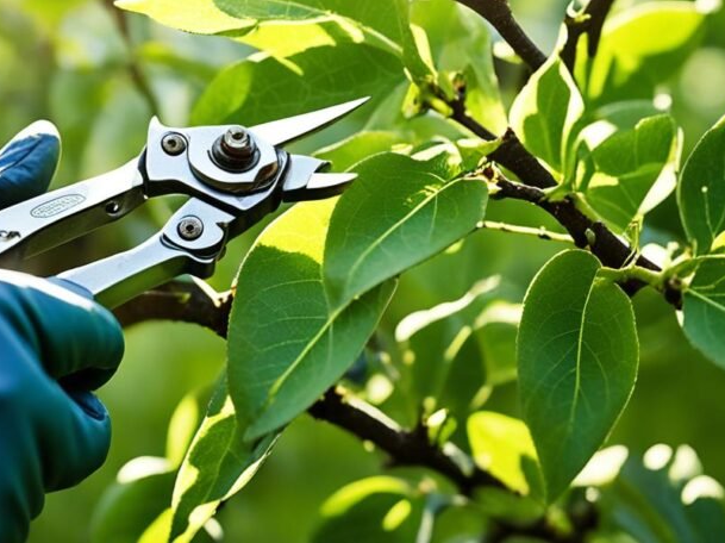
1. Tell me how far into the scene the shear blade located at 304,123 sits, measured from the camera.
53.1 centimetres
2. Let me know the depth of the shear handle located at 60,214.
54.9 centimetres
3. distance from the shear handle located at 60,214 to the shear blade located at 304,123?
7.8 centimetres
4. depth of point 248,325
45.7 centimetres
5. Tell me the distance from the viewpoint to the leaf stem located at 525,231.
48.5 centimetres
6. distance from camera to the pruning shear?
53.3 centimetres
7. Checking: how far is point 157,257 from my camera right now?
52.8 centimetres
8. Quick one: how much further out is point 480,375 than point 568,429?
12.2 centimetres
